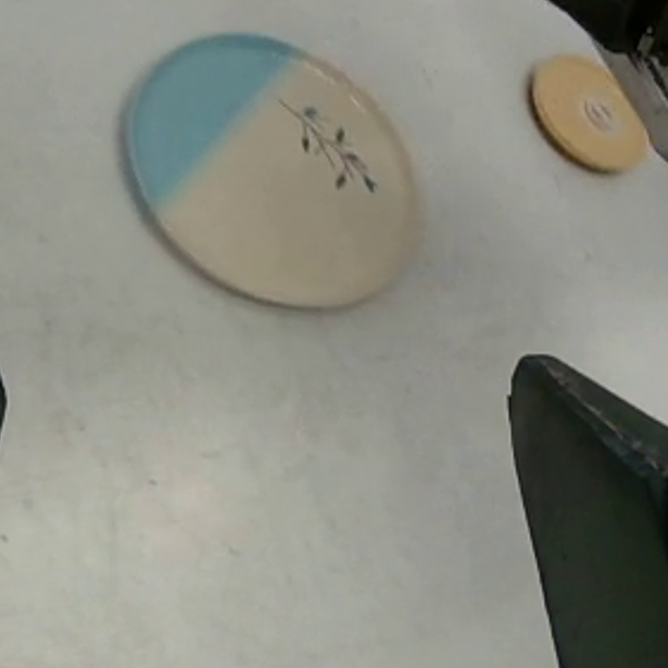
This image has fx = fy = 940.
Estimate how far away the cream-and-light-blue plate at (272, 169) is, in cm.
61.6
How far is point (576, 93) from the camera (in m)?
0.791
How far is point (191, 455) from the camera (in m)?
0.510
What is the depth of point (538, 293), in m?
0.678
